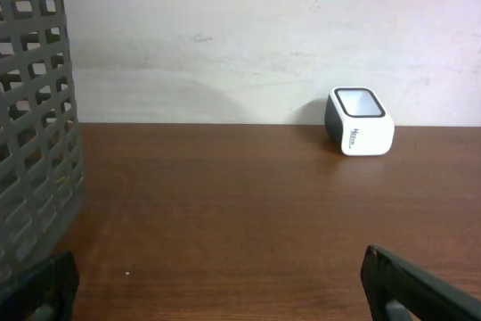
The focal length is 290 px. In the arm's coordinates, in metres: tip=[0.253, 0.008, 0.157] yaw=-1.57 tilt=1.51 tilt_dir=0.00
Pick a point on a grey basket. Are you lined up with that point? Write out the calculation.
Grey basket: at (10, 168)
Where the gripper would land if lowered vertically: below the picture
Offset right in the picture: about -0.167 m
Offset up in the picture: about 0.129 m
Picture right, in the arm's axes = (cos(yaw), sin(yaw)) = (cos(-1.57), sin(-1.57)) = (0.001, -1.000)
Picture up, in the arm's axes = (-sin(yaw), cos(yaw)) = (1.000, 0.001)
Move = offset right * picture right + offset up * picture up = -0.167 * (0.001, -1.000) + 0.129 * (1.000, 0.001) = (0.129, 0.167) m
Goal = tip + move = (0.253, 0.008) + (0.129, 0.167) = (0.382, 0.175) m
Distance to move = sqrt(0.129^2 + 0.167^2) = 0.211 m
Lined up (within 0.02 m)? 0.211 >= 0.02, so no
